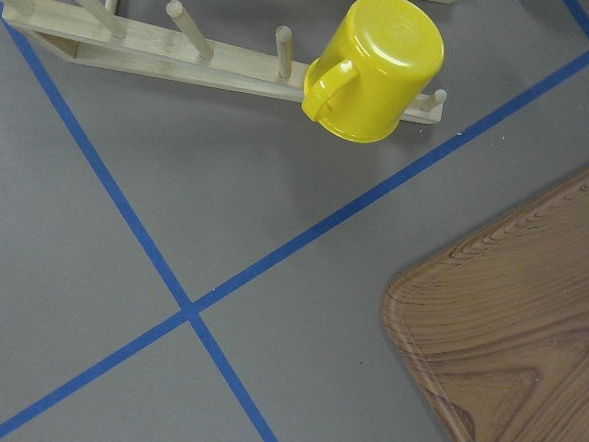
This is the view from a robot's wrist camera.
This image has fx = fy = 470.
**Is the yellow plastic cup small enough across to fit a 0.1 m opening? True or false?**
true

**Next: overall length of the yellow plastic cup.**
roughly 0.094 m

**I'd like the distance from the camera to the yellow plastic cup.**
roughly 0.274 m

